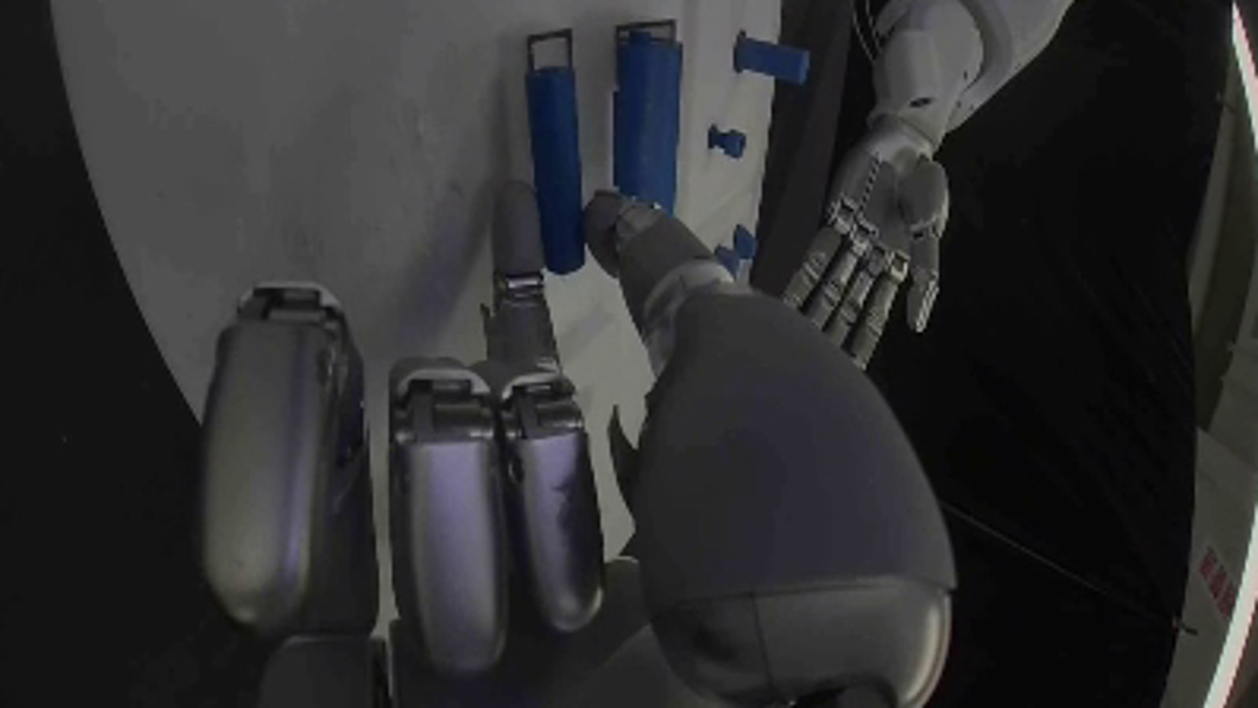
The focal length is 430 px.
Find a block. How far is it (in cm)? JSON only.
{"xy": [640, 115], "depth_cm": 15.1}
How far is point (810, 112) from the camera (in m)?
0.444
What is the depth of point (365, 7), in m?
0.089
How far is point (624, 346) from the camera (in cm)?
23.3
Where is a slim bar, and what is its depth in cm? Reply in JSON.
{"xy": [551, 143], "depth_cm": 12.8}
